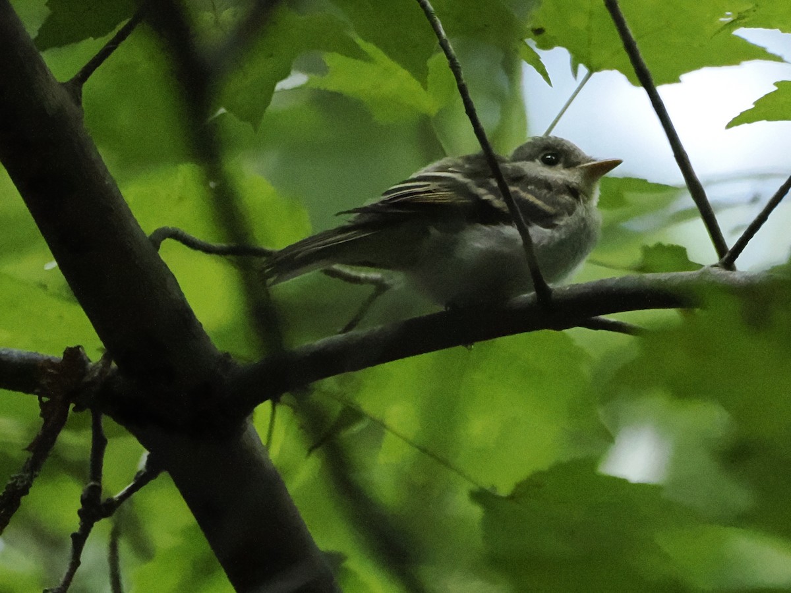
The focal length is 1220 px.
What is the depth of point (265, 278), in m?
0.331
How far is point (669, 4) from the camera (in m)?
0.342
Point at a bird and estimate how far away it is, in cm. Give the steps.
Pixel: (467, 225)
Opposite edges: (264, 269), (621, 161)
Span in pixels = √((621 − 264)² + (269 − 161)²) = 373 px
Physical span ≈ 12.0 cm
Depth = focal length × physical span / span in pixels = 1220 × 12.0 / 373 = 39.2 cm
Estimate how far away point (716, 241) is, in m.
0.319
